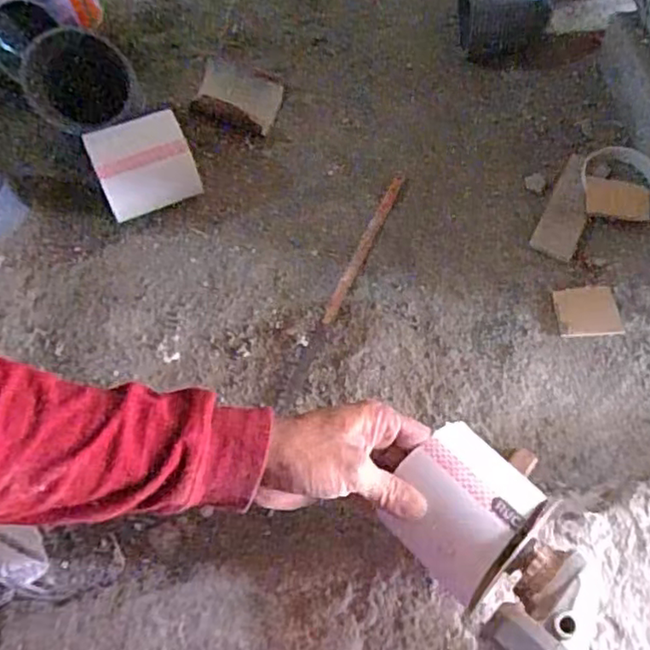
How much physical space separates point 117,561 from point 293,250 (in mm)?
321

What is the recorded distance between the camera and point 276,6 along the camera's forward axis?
88.6 centimetres

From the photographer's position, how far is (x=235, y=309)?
2.110 feet

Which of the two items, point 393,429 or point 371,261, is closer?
point 393,429

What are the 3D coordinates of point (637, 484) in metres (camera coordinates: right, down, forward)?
(0.259, 0.132, 0.491)

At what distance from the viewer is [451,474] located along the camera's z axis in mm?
415

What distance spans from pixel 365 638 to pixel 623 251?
453 millimetres

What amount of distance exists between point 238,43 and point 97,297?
41.4cm

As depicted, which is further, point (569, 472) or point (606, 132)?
point (606, 132)

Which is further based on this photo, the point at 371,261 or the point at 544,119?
the point at 544,119

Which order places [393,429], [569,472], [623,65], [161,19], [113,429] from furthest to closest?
1. [161,19]
2. [623,65]
3. [569,472]
4. [393,429]
5. [113,429]

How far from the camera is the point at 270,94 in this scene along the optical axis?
0.799 metres

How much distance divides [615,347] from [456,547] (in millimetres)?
300

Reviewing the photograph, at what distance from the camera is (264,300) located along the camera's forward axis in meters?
0.647

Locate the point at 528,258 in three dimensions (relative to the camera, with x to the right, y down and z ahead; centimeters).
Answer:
(21.9, -7.2, 64.2)

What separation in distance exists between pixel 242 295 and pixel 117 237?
155 mm

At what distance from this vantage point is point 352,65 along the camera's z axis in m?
0.816

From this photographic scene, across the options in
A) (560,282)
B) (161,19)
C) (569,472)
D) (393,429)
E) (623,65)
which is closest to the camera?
(393,429)

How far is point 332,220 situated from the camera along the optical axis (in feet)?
2.267

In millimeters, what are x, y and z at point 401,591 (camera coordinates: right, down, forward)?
(59, 192, 467)

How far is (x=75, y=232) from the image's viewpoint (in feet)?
2.338

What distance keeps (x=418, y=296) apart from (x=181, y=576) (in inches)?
12.47

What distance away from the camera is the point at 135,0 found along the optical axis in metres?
0.900
